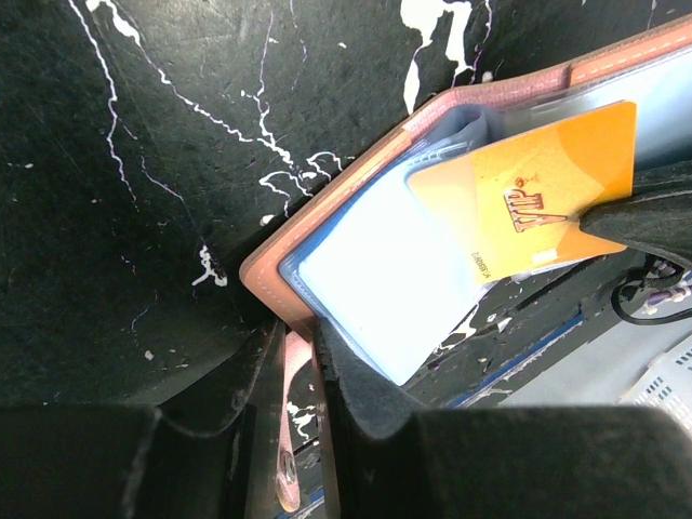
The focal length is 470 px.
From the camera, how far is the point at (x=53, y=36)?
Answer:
around 7.0 centimetres
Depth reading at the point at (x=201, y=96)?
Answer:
around 9.0 centimetres
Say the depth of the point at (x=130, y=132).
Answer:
around 8.5 centimetres
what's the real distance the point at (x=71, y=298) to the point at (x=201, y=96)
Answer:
around 5.4 centimetres
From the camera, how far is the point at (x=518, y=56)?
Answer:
around 13.5 centimetres
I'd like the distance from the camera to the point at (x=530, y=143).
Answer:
around 12.9 centimetres
